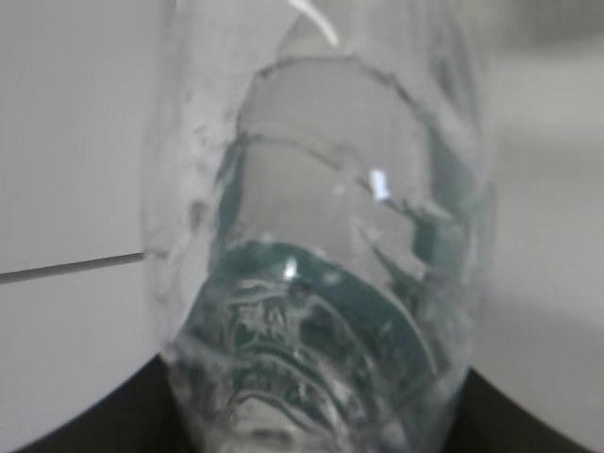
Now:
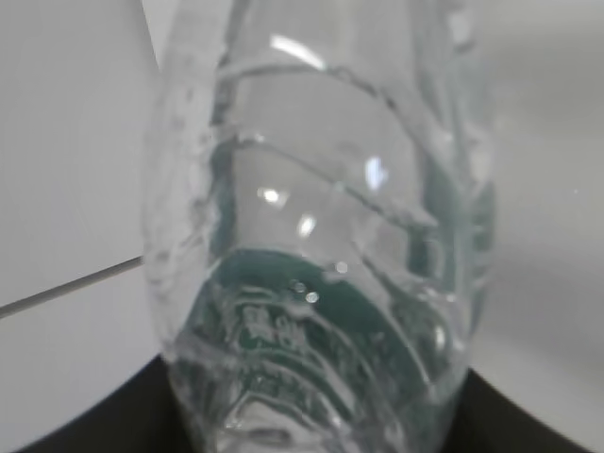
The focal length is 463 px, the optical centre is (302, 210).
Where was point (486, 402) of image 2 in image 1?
on the gripper
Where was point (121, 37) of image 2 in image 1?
[134, 38]
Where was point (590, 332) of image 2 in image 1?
[524, 396]
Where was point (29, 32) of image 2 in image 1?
[47, 13]
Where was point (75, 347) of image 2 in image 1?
[12, 332]
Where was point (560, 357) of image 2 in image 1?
hidden
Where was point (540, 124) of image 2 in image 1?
[511, 200]
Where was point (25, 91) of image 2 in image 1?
[29, 67]
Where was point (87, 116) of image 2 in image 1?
[82, 105]
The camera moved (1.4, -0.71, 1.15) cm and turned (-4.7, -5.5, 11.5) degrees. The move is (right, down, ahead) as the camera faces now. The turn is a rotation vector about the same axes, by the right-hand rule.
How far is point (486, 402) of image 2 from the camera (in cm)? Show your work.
Same point in image 1: it moves with the camera, so can't triangulate
Estimated depth: about 7.9 cm
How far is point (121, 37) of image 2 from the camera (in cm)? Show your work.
Same point in image 1: (134, 38)
Lens distortion: small
Without the rotation = (134, 38) rotated by (4.7, 5.5, -11.5) degrees = (144, 33)
Disparity in x = 144 - 121 = 23 px
Pixels from centre = 144 - 302 = -158 px
Depth = (focal length * move right - pixels from centre * move ahead) / disparity = (463 * 1.4 - (-158) * 1.15) / 23 = (648.2 - (-181.7)) / 23 = 829.9 / 23 = 36.1 cm
